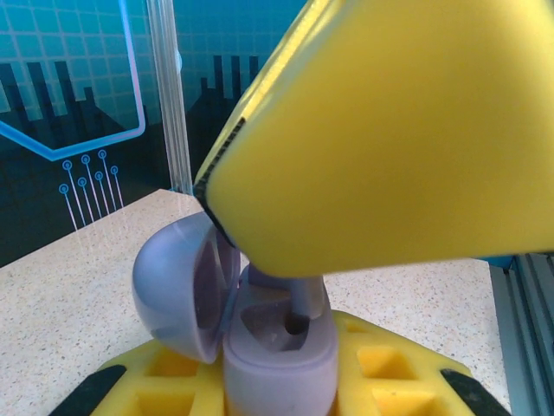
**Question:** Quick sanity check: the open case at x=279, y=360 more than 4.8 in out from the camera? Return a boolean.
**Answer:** false

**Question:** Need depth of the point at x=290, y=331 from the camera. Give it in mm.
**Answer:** The camera is 64 mm from the point at x=290, y=331.

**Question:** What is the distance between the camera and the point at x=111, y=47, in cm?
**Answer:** The point at x=111, y=47 sits about 63 cm away.

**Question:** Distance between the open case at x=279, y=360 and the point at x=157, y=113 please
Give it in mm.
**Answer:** It comes to 801 mm.

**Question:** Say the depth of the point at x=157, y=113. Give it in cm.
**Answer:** About 76 cm.

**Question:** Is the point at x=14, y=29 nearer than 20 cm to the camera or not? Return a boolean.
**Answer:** false

